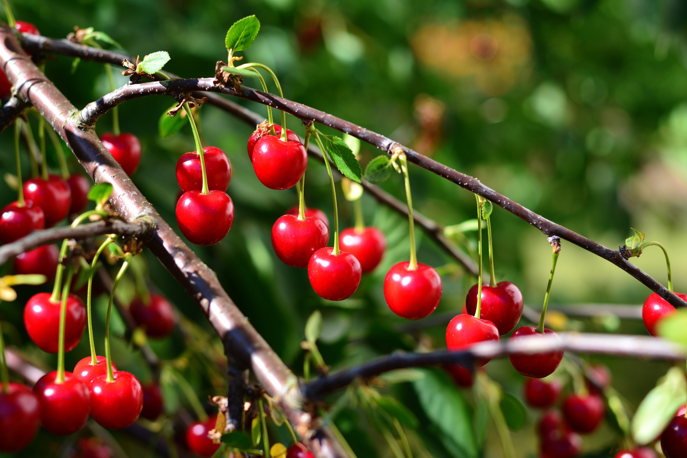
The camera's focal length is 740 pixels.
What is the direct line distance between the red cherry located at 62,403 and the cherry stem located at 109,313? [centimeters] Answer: 3.5cm
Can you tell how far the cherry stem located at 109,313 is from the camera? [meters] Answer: 0.267m
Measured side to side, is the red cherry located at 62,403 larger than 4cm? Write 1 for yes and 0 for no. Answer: 0
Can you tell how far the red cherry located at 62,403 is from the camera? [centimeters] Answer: 25.2cm
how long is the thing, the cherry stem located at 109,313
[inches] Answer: 1.8in
